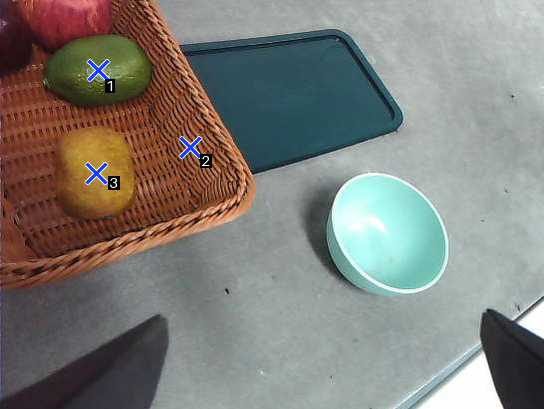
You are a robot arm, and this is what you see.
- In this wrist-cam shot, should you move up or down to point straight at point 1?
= up
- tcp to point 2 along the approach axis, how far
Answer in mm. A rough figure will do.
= 281
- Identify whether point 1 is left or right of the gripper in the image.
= left
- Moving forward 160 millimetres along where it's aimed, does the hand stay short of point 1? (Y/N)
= Y
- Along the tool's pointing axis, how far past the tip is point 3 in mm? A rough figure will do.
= 208
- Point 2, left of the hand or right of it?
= left
